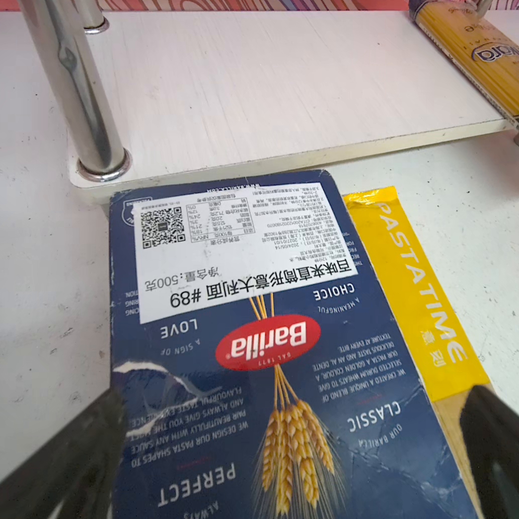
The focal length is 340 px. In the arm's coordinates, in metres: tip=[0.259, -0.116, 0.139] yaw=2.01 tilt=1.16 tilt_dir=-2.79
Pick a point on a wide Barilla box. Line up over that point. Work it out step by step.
Wide Barilla box: pixel (267, 381)
Where the gripper would land: (265, 441)
Offset right in the image: about 0.000 m
Offset up in the image: about 0.021 m
Image right, in the arm's axes = (cos(yaw), sin(yaw)) = (cos(2.01), sin(2.01)) = (-0.425, 0.905)
Image up, in the arm's axes = (-sin(yaw), cos(yaw)) = (-0.905, -0.425)
Move = offset right * image right + offset up * image up = 0.000 * (-0.425, 0.905) + 0.021 * (-0.905, -0.425) = (-0.019, -0.009) m
New position = tip + move = (0.259, -0.116) + (-0.019, -0.009) = (0.240, -0.125) m
Distance to move = sqrt((-0.019)^2 + (-0.009)^2) = 0.021 m
Lined up to begin with (within 0.02 m)? 0.021 >= 0.02, so no
